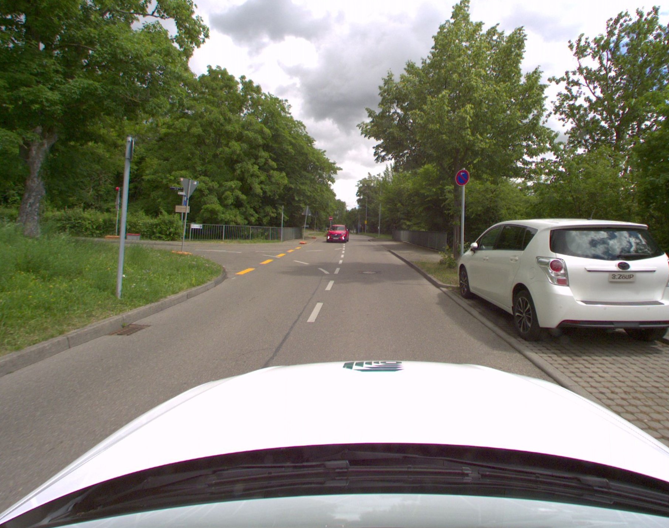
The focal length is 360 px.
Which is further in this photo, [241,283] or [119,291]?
[241,283]

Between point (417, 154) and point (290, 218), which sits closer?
point (417, 154)

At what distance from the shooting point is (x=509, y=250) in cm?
522

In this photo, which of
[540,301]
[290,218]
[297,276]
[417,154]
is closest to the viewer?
[540,301]

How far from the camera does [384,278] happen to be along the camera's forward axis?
10476 millimetres

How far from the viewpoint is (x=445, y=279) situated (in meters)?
9.17

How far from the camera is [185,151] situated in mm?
25681

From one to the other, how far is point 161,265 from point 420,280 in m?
7.04

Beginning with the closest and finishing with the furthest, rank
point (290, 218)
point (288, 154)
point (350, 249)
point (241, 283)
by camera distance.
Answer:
point (241, 283)
point (350, 249)
point (288, 154)
point (290, 218)

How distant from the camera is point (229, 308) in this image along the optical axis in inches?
278

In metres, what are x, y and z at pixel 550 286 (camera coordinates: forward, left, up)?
(4.14, -2.60, -0.27)

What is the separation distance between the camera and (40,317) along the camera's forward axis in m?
5.19

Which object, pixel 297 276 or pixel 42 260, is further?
pixel 297 276

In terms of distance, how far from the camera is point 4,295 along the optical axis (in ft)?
18.2

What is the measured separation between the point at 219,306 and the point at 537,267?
565 cm

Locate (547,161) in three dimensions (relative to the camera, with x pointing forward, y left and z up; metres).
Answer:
(11.69, -7.51, 3.54)

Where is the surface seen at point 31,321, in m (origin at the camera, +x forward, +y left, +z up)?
(5.02, 3.77, -0.68)

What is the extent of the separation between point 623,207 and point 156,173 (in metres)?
27.7

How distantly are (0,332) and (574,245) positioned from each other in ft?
22.4

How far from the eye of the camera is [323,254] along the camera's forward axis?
63.6 feet

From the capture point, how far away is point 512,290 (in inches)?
199

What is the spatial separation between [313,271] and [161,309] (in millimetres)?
6008

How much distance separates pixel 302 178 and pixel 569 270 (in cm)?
3110
